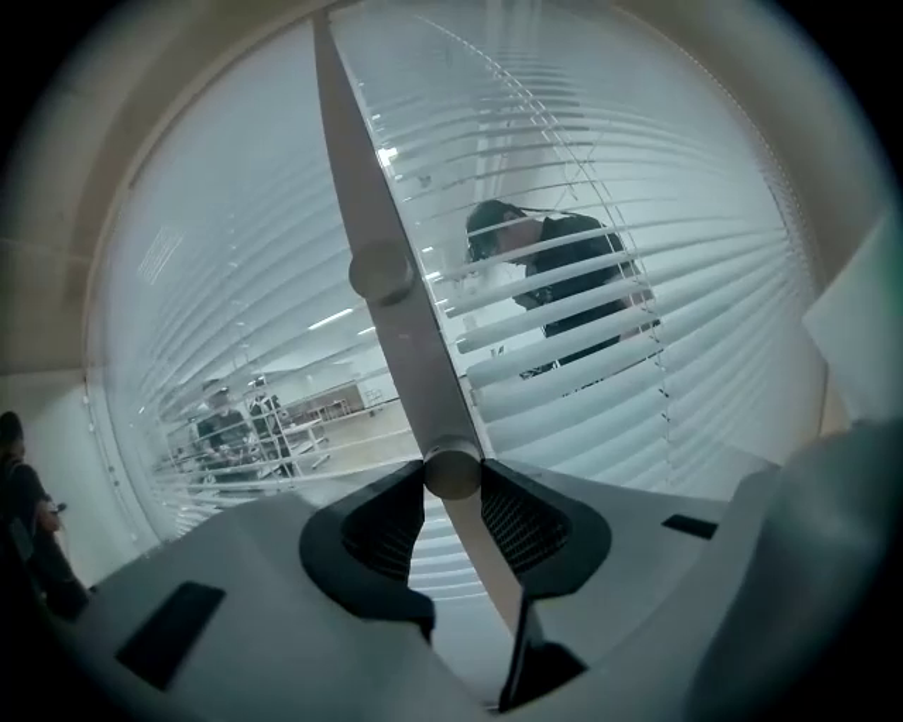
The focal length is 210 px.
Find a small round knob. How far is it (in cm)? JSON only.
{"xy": [452, 468], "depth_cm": 9.2}
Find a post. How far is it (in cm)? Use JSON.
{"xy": [361, 169], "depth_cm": 11.0}
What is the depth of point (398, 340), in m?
0.104
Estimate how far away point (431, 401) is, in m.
0.104
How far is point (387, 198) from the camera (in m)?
0.112
